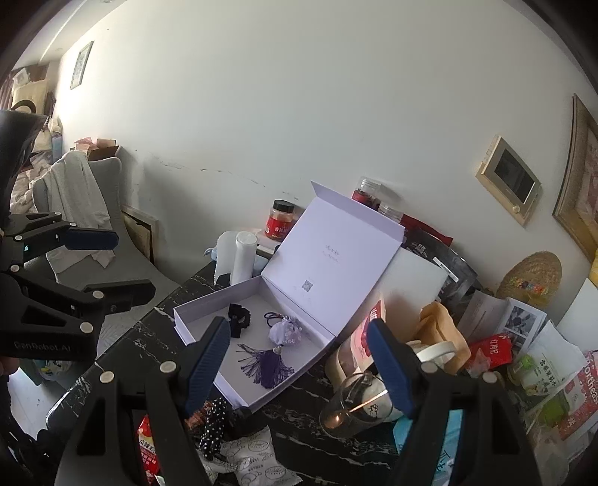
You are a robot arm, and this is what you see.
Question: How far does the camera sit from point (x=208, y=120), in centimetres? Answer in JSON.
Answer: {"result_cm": 63.1}

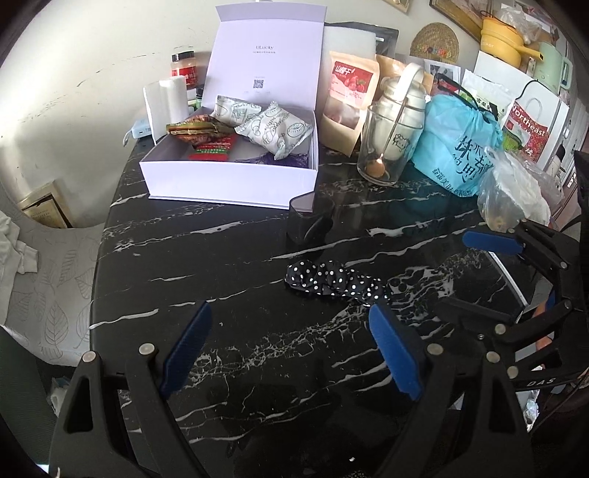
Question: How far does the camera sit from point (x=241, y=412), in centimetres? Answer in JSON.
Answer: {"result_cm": 13.4}

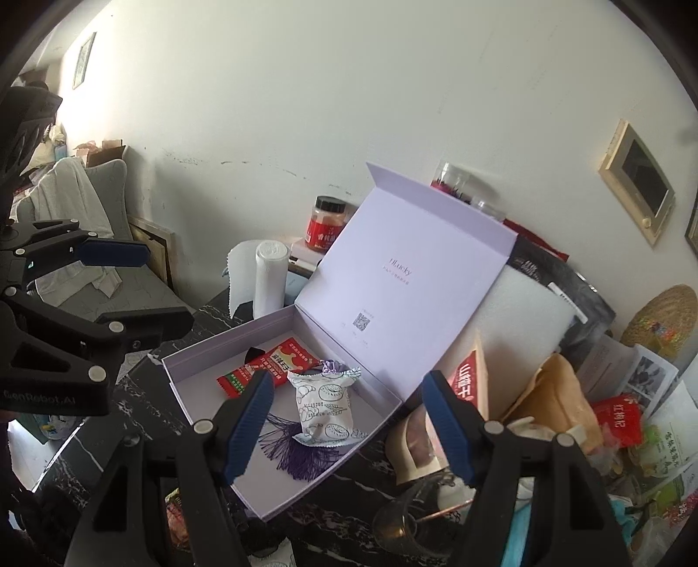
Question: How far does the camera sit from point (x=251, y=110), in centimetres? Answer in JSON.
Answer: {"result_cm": 48.4}

